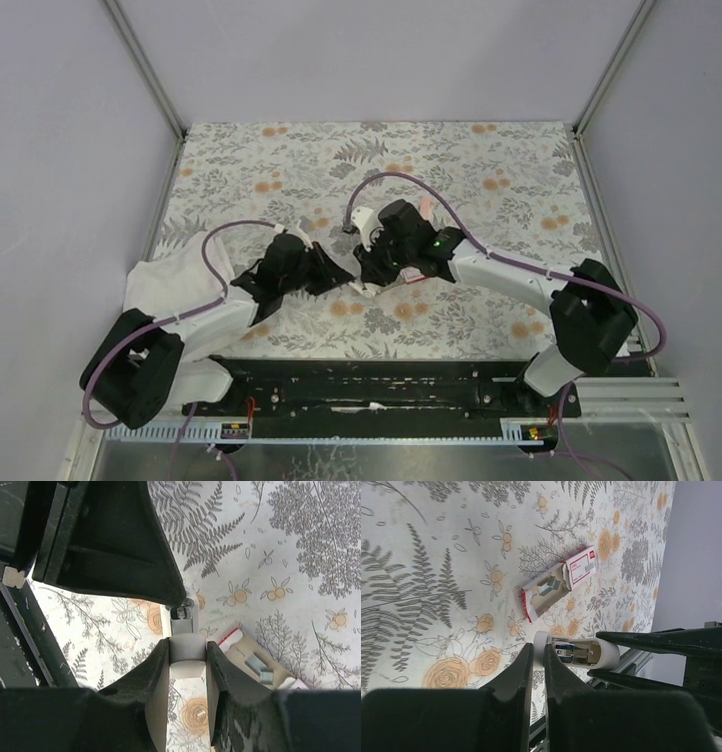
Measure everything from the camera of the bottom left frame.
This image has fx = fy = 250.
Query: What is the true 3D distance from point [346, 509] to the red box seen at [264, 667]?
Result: 6.3 inches.
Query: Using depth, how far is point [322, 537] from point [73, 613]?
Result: 10.1 inches.
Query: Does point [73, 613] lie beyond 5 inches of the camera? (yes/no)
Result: Yes.
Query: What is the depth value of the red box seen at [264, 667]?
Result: 9.3 inches.
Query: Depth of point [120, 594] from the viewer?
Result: 5.6 inches.
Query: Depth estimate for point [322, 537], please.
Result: 8.7 inches.
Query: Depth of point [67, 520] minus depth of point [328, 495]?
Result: -4.6 inches.
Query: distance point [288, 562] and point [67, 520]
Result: 7.6 inches.
